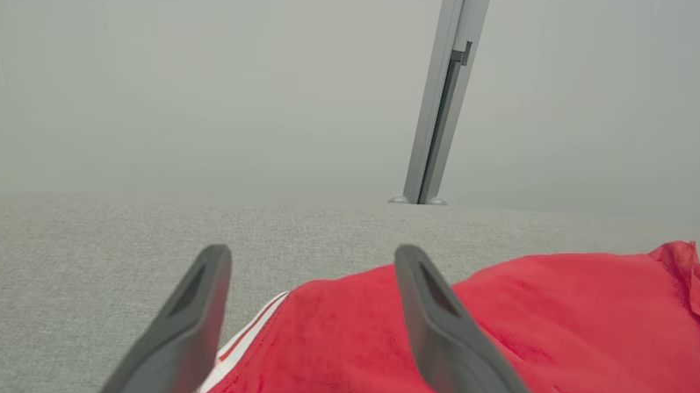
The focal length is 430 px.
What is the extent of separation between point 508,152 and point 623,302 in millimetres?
479

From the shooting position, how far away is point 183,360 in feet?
0.233

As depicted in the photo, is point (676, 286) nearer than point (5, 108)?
Yes

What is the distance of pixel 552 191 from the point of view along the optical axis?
0.788m

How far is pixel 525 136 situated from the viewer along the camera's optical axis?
28.90 inches

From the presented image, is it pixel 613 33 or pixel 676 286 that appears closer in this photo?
pixel 676 286

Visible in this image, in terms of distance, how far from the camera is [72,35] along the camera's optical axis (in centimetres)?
58.7

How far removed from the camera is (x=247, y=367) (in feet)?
0.652

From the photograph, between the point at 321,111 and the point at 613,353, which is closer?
the point at 613,353

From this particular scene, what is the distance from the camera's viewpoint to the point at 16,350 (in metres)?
0.215

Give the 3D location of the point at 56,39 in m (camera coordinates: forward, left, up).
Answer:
(0.586, 0.410, 0.220)

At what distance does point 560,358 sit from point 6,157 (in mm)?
793

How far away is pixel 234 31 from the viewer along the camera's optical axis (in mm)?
611

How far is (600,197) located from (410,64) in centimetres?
43.9

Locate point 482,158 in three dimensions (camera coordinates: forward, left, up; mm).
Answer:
(744, -223, 63)

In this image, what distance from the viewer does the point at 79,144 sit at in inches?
25.68

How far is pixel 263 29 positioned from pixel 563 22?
43.7 centimetres

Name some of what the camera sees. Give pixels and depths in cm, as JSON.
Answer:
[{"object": "garment", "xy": [555, 380], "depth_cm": 21.3}]
